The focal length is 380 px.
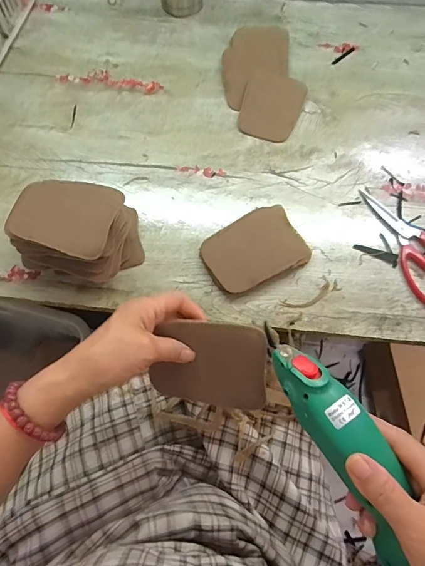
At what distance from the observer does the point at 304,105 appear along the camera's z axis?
1.916ft

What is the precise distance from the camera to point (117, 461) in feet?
1.392

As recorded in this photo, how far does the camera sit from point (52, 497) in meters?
0.391

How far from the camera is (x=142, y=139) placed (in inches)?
22.21

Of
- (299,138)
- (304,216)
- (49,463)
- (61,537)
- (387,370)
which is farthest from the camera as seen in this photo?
(387,370)

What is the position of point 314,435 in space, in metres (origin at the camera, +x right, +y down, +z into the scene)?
(0.078, 0.117, 0.288)

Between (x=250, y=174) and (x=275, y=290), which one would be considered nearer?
(x=275, y=290)

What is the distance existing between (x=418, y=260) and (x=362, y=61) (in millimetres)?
366

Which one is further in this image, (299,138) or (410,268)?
(299,138)

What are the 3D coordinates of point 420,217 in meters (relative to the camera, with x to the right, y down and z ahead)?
(0.283, -0.089, 0.511)

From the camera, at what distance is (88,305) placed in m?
0.462

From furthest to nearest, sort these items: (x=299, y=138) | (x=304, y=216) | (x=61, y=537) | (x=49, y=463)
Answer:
(x=299, y=138)
(x=304, y=216)
(x=49, y=463)
(x=61, y=537)

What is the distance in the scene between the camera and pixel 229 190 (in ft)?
1.725

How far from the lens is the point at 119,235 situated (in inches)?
17.48

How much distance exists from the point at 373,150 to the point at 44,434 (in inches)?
21.59

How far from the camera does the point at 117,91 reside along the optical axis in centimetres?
60.1

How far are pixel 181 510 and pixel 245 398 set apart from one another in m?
0.119

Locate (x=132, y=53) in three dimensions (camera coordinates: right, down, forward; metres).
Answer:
(-0.134, -0.385, 0.631)

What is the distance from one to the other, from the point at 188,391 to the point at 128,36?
0.609 m

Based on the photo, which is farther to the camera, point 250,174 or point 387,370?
point 387,370

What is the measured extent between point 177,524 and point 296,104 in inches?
22.59

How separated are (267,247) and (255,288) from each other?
0.177 ft

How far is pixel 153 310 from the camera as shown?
0.330 m
